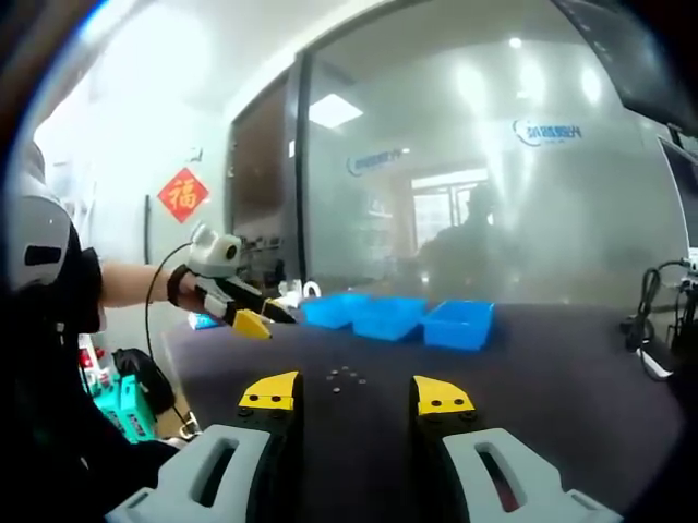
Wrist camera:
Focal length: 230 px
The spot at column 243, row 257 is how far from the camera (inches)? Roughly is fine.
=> Depth: 64 in.
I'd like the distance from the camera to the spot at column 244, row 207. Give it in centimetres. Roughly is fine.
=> It's 153 cm away.
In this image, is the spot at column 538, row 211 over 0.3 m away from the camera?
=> yes
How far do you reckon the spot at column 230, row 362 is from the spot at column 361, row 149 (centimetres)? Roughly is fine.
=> Looks like 84 cm.
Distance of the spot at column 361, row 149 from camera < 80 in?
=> yes
